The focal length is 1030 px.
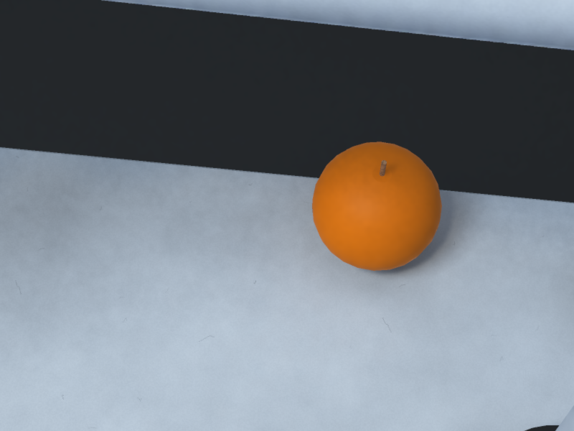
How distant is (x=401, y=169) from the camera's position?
499 millimetres

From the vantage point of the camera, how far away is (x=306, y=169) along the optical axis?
1522 millimetres

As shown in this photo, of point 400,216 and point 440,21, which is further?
point 400,216

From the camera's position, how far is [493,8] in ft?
0.62

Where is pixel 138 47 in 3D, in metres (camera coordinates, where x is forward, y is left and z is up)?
(1.635, 0.236, 0.266)

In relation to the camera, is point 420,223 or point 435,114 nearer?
point 420,223

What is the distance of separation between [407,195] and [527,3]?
1.020 feet

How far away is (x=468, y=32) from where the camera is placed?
0.652 feet

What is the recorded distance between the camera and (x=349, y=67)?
1621 mm

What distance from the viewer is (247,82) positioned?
1603 mm

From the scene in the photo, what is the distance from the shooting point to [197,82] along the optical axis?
1602mm

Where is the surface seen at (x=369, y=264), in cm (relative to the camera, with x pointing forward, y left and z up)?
(50.8, -4.1, -2.4)

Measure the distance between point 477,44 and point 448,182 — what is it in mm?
268

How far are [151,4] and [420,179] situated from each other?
0.28m

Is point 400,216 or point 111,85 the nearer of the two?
point 400,216

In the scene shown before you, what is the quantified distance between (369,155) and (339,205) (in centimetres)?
3.0

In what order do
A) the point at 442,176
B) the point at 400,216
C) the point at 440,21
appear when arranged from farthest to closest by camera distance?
the point at 442,176 > the point at 400,216 > the point at 440,21

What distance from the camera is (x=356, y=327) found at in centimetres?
52.1

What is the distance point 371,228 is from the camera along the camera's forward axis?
0.49 meters

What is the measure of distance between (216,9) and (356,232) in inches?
11.05

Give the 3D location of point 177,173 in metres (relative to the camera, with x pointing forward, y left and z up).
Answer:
(0.566, 0.060, 0.023)

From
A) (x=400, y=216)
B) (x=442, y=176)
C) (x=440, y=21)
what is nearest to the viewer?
(x=440, y=21)

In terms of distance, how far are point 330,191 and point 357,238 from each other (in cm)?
2.7
